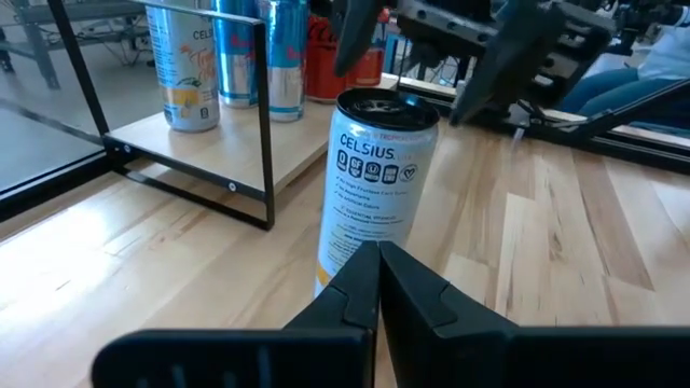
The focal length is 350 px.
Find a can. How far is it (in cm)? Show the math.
Location: (180, 31)
Opposite edges: (156, 72), (215, 61)
Apparent size = sqrt((215 - 156)^2 + (72 - 61)^2) = 60 px
Physical size ≈ 5.7 cm
Depth = focal length * physical size / apparent size = 350 * 5.7 / 60 = 33.2 cm
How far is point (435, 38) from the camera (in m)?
0.233
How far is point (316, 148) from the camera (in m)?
0.377
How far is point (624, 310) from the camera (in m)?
0.284
